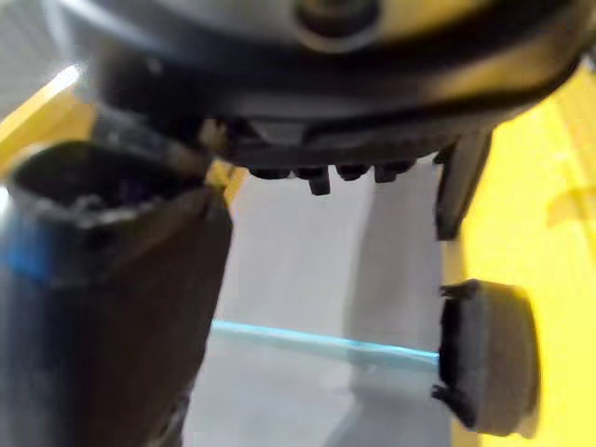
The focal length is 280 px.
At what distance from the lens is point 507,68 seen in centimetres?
4.1

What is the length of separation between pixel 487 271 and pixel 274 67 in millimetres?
141

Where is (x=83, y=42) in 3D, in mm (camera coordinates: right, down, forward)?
(-31, -26, 38)

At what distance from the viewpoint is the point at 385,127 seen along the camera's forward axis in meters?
0.05

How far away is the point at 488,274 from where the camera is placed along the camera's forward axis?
0.441ft

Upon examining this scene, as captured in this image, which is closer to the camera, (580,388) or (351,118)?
(351,118)

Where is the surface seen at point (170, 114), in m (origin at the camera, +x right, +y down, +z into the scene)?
(-0.021, -0.019, 0.046)

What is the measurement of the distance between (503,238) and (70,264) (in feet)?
0.52

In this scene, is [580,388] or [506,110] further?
[580,388]

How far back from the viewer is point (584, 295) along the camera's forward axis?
0.08m

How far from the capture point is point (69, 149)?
0.142 feet

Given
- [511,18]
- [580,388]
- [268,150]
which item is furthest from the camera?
[580,388]

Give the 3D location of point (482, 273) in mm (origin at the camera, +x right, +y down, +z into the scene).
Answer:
(91, 22, 143)

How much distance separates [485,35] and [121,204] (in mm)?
57

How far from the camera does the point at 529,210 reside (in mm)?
111

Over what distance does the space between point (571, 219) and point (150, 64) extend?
122mm

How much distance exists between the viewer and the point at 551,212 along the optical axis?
9.8 cm

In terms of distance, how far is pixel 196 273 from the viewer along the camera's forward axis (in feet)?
0.17

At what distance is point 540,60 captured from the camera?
0.04 meters

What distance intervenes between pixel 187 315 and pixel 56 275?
23 mm

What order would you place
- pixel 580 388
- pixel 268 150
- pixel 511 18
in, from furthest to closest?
1. pixel 580 388
2. pixel 268 150
3. pixel 511 18

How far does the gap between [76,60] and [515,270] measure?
15.1cm
